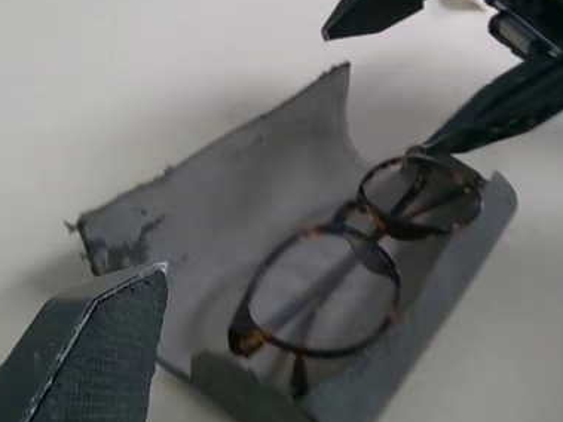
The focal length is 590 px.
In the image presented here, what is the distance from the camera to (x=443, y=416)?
0.658ft

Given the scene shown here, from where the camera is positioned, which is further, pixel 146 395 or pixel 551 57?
pixel 551 57

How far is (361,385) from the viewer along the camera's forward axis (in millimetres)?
196

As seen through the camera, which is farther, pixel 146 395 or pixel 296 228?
pixel 296 228

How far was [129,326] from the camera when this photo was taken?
8.7 cm

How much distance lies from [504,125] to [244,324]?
12.2 cm

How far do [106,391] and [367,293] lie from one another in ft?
0.555

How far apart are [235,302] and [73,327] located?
6.03 inches

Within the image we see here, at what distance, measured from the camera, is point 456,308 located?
0.239 m

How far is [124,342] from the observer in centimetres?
8.5

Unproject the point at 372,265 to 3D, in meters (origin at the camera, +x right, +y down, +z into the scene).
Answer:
(0.038, 0.023, 0.245)

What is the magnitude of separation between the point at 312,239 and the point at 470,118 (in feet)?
0.267

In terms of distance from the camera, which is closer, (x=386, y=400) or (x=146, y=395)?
(x=146, y=395)

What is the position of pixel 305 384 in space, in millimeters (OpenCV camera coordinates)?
(8, 60, 201)

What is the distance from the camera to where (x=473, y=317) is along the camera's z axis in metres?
0.236

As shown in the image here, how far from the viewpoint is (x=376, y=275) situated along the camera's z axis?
24.2 cm

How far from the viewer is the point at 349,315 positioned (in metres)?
0.227

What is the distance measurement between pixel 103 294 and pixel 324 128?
0.215m

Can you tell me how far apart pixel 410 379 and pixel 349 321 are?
32mm

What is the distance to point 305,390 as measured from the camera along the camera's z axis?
0.652 ft

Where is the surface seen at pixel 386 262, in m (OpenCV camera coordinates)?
(0.045, 0.022, 0.246)
